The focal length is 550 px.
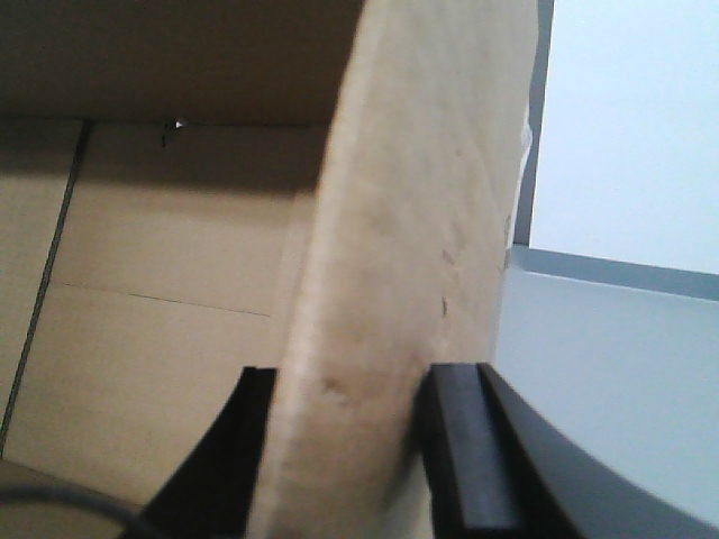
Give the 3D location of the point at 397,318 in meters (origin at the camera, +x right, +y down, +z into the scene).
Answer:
(0.006, 0.011, 0.095)

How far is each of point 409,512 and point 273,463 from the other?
0.214 feet

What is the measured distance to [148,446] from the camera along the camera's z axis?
0.367 metres

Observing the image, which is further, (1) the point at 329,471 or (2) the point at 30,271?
(2) the point at 30,271

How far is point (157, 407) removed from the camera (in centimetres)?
37.2

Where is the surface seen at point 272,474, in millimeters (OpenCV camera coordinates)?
(-11, 29, 73)

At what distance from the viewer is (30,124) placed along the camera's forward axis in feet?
1.510

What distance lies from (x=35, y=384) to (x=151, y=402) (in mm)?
100

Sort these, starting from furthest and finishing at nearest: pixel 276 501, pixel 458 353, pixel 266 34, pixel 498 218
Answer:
pixel 266 34 → pixel 498 218 → pixel 458 353 → pixel 276 501

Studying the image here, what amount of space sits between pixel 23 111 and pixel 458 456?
1.594 ft

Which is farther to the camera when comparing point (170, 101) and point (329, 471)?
point (170, 101)

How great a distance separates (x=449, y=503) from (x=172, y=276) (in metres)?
0.348

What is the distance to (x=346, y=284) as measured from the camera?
80 millimetres

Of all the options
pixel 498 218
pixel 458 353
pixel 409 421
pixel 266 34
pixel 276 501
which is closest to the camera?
pixel 276 501

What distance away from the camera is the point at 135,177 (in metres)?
0.421

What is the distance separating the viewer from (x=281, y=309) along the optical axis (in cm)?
35.9

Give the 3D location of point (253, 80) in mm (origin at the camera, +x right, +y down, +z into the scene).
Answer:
(-62, -100, 326)

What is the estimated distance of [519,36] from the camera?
186 millimetres

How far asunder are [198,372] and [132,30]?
20.8cm

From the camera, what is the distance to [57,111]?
436 mm

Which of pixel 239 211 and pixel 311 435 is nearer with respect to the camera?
pixel 311 435

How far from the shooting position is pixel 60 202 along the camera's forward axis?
0.433 meters

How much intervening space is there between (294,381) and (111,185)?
15.76 inches
